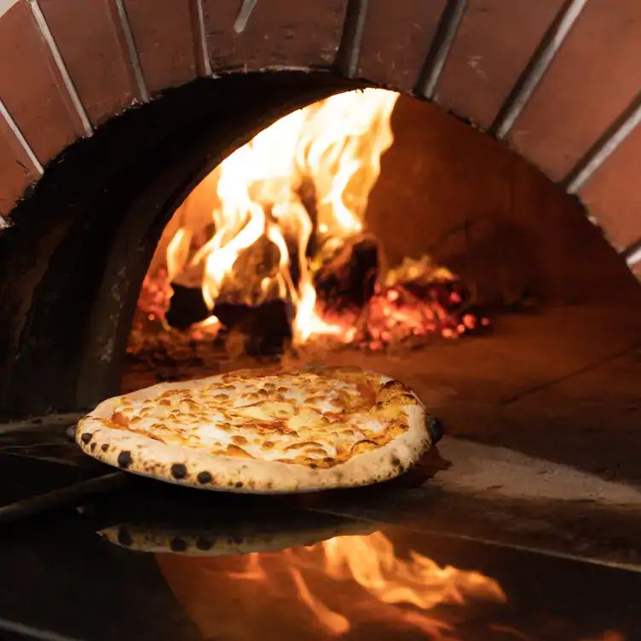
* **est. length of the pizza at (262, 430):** 1.0 feet
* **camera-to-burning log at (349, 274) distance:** 4.9 feet
